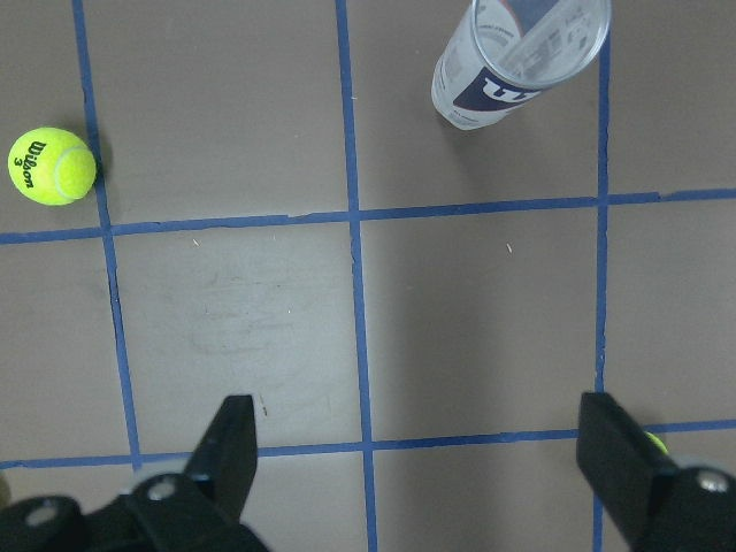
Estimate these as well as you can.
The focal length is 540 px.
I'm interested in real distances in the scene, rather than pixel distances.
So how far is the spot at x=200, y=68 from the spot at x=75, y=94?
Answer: about 120 millimeters
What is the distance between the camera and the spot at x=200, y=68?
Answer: about 495 millimeters
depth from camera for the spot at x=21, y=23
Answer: about 487 millimeters
